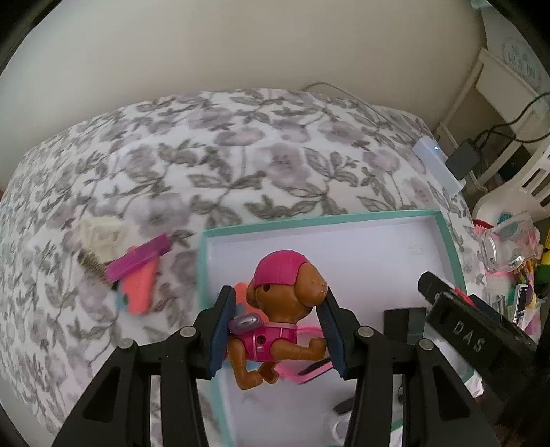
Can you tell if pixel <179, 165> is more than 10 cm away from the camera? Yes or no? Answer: yes
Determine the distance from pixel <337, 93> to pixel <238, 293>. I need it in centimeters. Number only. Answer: 42.2
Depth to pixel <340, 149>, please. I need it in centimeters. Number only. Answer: 29.2
